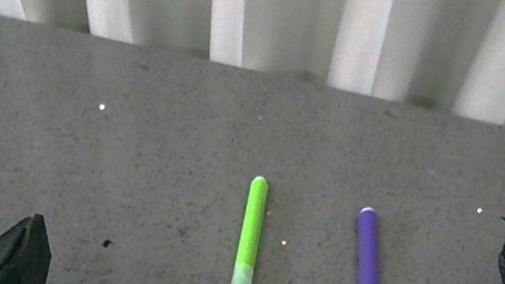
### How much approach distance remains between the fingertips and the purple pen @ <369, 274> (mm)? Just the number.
241

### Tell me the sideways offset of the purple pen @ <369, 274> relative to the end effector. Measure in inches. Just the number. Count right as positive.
+4.3

